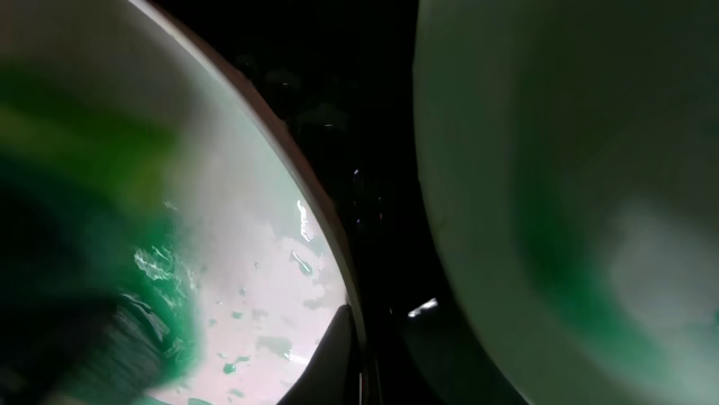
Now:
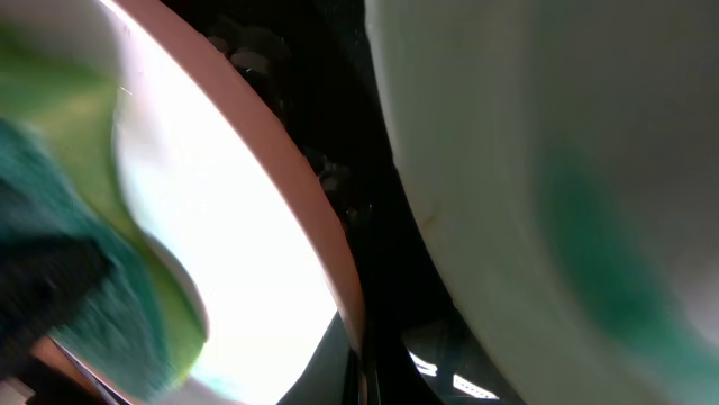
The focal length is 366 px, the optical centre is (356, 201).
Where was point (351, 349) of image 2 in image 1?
on the gripper
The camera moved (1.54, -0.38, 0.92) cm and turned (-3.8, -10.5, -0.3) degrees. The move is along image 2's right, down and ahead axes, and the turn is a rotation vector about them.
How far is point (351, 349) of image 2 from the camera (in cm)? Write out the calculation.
In image 1: it moves with the camera, so can't triangulate
Depth ≈ 7.2 cm
